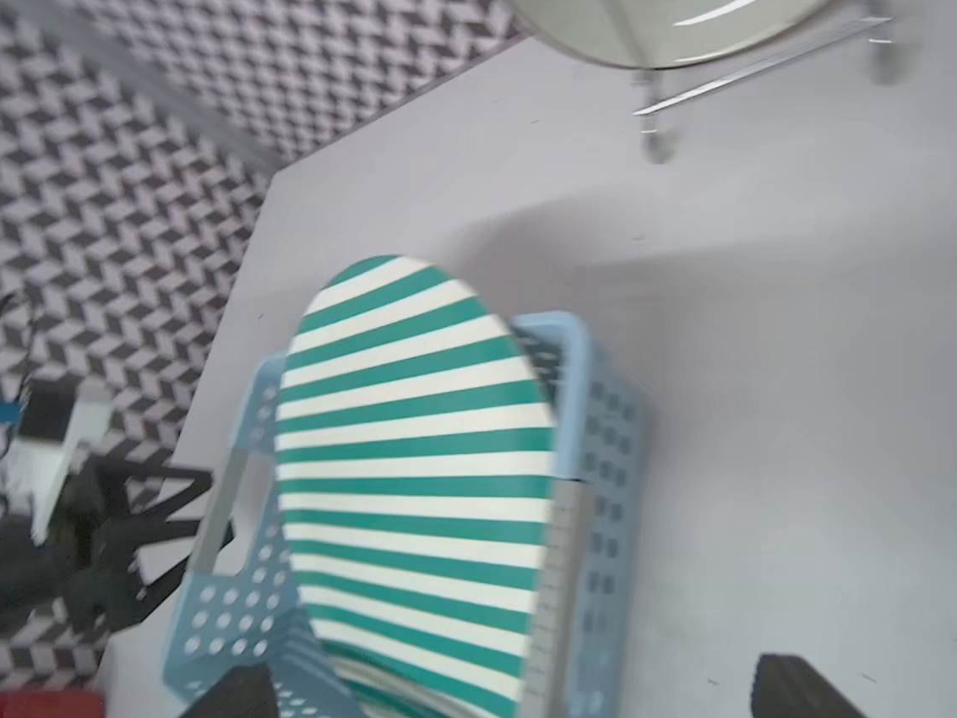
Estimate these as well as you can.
In order to align with the plate seen at 416,458, should the arm translate left or right?
=> left
how far do I still have to push forward to be even with the basket seen at 591,528
=> ~105 mm
Is the gripper pointing at the basket seen at 591,528 tightly enough, meaning within 36 mm? True or false?
=> false
Along the tool's pointing axis, how far past the tip is the plate seen at 416,458?
=> ~172 mm
